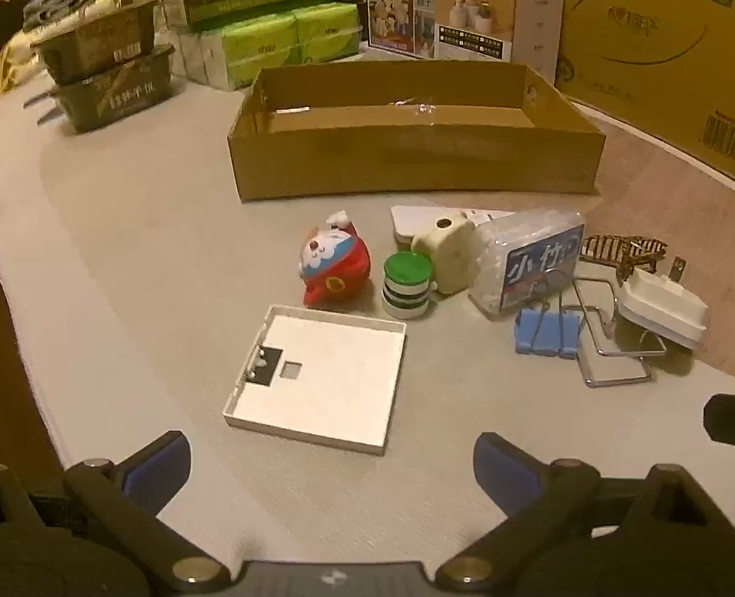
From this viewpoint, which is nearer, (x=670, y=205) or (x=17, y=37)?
(x=670, y=205)

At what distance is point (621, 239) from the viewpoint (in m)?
0.33

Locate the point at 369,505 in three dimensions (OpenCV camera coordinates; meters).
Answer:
(0.002, 0.100, 0.209)

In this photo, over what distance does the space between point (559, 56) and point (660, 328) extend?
0.50 metres

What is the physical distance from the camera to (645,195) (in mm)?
412

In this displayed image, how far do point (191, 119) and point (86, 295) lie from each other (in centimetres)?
33.3

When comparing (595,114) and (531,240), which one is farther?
(595,114)

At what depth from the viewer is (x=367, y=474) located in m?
0.22

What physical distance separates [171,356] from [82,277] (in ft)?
0.45

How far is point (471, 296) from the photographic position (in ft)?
1.02

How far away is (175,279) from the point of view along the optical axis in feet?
1.07

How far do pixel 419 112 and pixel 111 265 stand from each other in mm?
385

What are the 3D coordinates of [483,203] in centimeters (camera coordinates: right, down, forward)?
(10.0, -8.2, 38.6)

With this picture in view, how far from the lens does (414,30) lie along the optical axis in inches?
26.73

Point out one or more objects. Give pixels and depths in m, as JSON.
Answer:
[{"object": "empty cardboard tray", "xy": [417, 162], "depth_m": 0.375}, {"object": "white plug adapter", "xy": [660, 306], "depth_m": 0.247}, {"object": "blue label", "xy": [529, 262], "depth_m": 0.275}, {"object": "green-capped jar", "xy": [407, 285], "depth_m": 0.278}, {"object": "white square lid", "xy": [318, 379], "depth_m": 0.259}, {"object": "cream round case", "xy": [447, 250], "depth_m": 0.286}]

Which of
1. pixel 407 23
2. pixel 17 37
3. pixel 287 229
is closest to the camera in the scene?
pixel 287 229

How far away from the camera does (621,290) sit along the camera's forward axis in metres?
0.27

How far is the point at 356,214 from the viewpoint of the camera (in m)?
0.38
